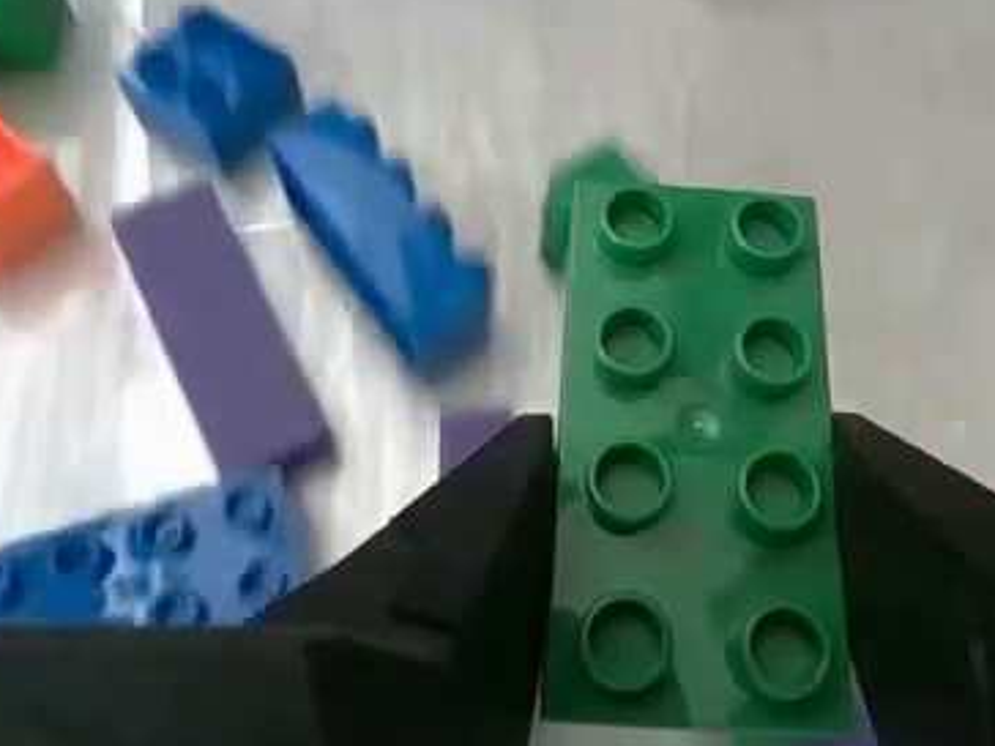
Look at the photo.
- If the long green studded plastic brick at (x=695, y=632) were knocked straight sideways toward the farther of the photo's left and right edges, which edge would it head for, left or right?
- Left.
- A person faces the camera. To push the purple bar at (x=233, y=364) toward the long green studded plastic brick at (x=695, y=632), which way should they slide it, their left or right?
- Left.
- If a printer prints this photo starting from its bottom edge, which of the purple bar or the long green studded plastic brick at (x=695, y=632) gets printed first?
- The long green studded plastic brick.
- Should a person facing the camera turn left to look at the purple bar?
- No.
